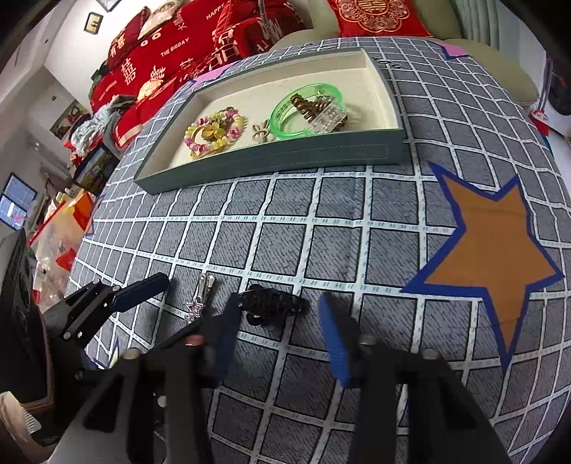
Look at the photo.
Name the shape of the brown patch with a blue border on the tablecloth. It is shaped like a star.
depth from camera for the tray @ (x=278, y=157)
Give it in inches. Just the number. 6.4
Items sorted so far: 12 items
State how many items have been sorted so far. So far, 12 items have been sorted.
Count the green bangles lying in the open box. One
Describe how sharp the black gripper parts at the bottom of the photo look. Blurry and out of focus
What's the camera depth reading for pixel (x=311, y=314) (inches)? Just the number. 4.9
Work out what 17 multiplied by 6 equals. 17 multiplied by 6 equals 102.
